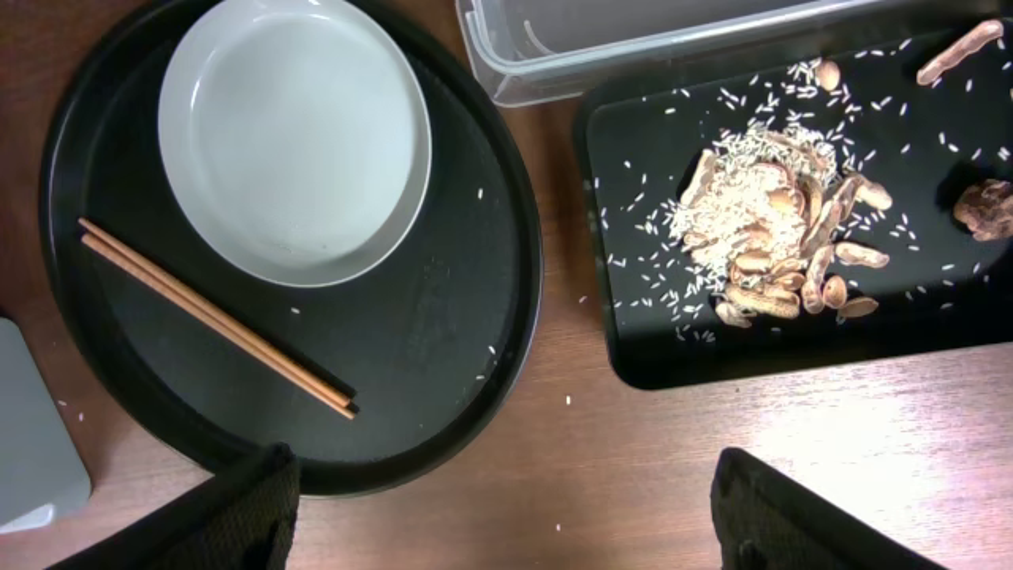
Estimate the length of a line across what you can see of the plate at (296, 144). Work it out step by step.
Physical size ~ 18.4 cm
Opposite edges: (160, 143), (429, 143)
Size in the image = 429 - 160 = 269 px
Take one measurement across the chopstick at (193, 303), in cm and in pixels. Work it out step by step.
Physical size ~ 23.4 cm
Opposite edges: (87, 233), (346, 404)
Size in the image = sqrt((346 - 87)**2 + (404 - 233)**2) = 310 px
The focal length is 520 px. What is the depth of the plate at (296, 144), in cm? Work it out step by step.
Depth = focal length * physical size / size in the image = 520 * 18.4 / 269 = 35.6 cm
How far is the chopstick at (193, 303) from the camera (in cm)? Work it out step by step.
Depth = focal length * physical size / size in the image = 520 * 23.4 / 310 = 39.3 cm
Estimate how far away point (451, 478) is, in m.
0.400
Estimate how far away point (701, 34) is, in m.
0.213
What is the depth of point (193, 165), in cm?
35.7
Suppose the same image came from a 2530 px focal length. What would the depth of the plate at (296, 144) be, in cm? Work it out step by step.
Depth = focal length * physical size / size in the image = 2530 * 18.4 / 269 = 173.1 cm
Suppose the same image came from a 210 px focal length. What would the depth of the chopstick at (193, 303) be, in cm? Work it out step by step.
Depth = focal length * physical size / size in the image = 210 * 23.4 / 310 = 15.9 cm
